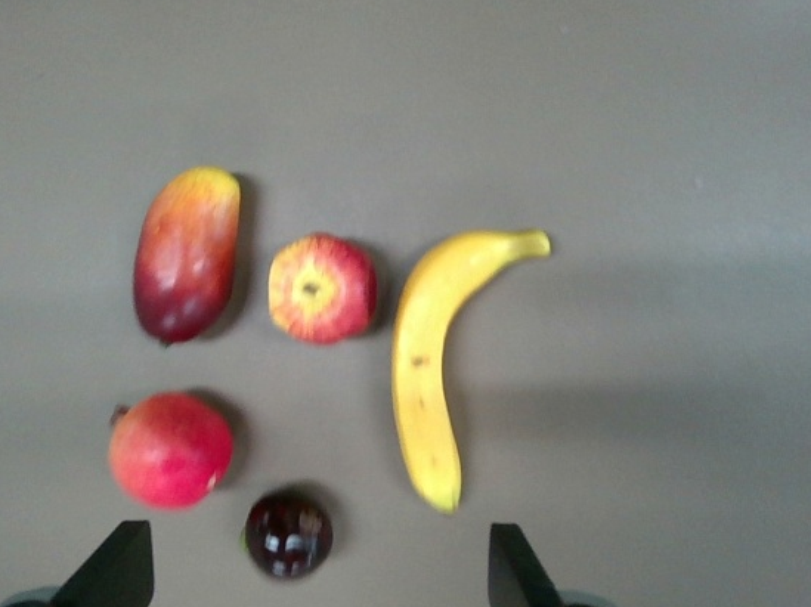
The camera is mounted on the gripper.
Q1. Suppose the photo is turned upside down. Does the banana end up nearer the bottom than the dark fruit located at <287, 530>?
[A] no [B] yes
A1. [B]

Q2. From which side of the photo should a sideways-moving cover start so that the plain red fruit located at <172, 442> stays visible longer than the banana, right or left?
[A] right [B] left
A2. [A]

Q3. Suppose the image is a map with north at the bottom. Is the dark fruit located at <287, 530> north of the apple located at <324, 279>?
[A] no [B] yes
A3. [B]

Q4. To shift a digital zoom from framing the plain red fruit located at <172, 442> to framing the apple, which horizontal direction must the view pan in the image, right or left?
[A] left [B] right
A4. [B]

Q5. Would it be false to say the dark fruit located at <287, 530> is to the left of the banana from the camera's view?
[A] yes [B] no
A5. [B]

